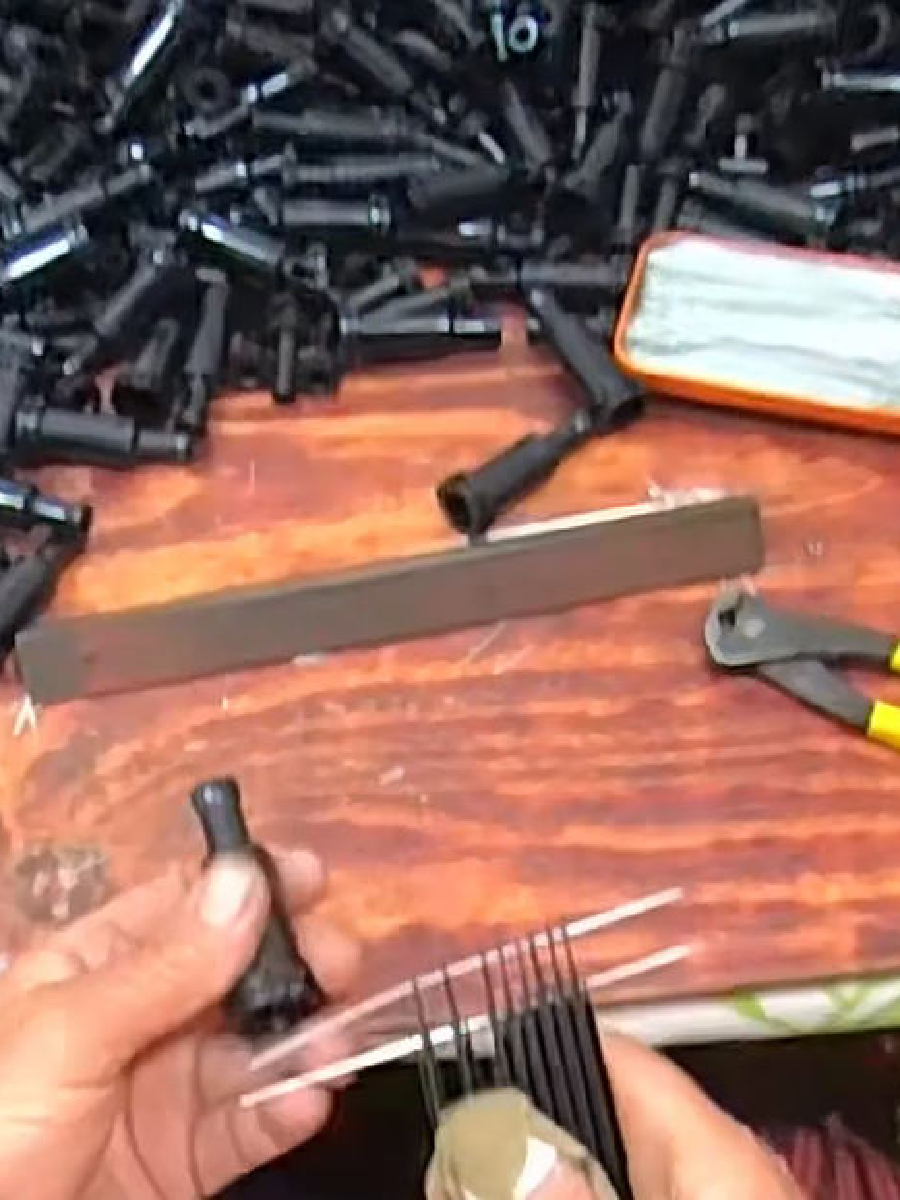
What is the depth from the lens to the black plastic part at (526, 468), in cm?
51.5
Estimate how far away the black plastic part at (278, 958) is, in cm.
34.6
